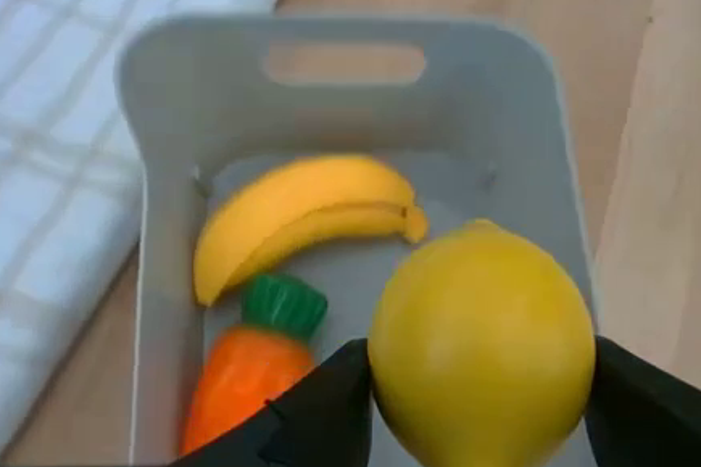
Would the curved yellow toy banana at (298, 219) need a longer hook than the small yellow toy lemon at (484, 353) to pull it in to the camera? yes
When painting this scene from back to front, would the curved yellow toy banana at (298, 219) be painted after the small yellow toy lemon at (484, 353)? no
Is this statement false or true: the small yellow toy lemon at (484, 353) is not to the right of the curved yellow toy banana at (298, 219)? false
Trimming the picture strip by strip from its top, does the small yellow toy lemon at (484, 353) survive longer than the curved yellow toy banana at (298, 219)? yes
